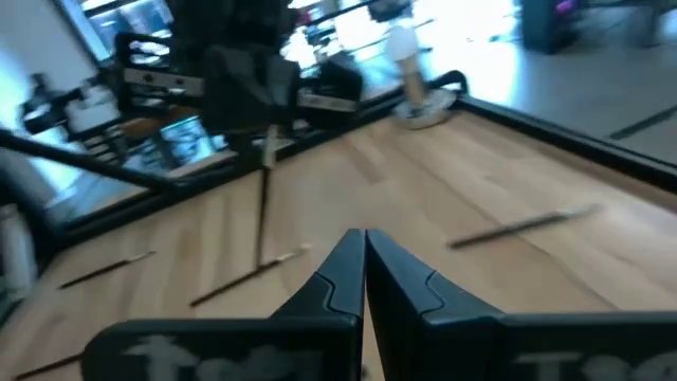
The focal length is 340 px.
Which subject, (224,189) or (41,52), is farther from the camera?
(41,52)

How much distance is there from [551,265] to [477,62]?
345.8cm

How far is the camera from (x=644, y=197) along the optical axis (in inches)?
11.86

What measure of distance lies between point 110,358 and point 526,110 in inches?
101.63

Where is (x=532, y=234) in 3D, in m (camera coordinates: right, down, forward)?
(0.176, 0.042, 0.307)

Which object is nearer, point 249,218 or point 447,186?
point 447,186

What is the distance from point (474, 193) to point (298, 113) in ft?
0.739

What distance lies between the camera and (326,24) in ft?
13.007

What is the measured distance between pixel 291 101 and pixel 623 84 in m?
2.670

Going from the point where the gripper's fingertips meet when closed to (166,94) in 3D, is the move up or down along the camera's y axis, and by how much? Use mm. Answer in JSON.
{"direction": "up", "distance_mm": 85}

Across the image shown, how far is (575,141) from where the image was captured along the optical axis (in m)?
0.380

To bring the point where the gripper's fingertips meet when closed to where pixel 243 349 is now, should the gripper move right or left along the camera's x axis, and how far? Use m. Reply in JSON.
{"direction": "left", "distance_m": 0.020}

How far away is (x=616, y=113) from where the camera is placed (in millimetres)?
1877

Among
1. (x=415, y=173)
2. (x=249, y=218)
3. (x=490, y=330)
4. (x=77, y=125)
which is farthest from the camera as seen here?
(x=77, y=125)

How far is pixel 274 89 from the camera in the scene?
0.735ft

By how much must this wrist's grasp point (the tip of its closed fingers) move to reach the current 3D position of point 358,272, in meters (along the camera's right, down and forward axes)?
(-0.006, 0.000, -0.034)

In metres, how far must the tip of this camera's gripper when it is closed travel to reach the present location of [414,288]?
0.041

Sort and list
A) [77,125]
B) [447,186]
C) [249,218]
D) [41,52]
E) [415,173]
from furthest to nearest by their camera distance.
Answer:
[41,52] → [77,125] → [249,218] → [415,173] → [447,186]

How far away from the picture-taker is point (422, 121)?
549mm

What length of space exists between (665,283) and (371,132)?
17.10 inches

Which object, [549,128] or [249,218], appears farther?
[249,218]

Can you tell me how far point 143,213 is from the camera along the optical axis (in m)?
0.605

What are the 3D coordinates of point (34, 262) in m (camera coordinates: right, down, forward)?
(-0.478, 0.120, 0.538)

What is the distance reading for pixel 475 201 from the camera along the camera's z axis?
1.209ft

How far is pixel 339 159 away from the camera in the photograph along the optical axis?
553 mm

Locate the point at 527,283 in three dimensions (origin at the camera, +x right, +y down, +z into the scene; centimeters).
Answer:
(15.0, 7.5, 26.9)

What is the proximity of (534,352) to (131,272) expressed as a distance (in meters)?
0.528
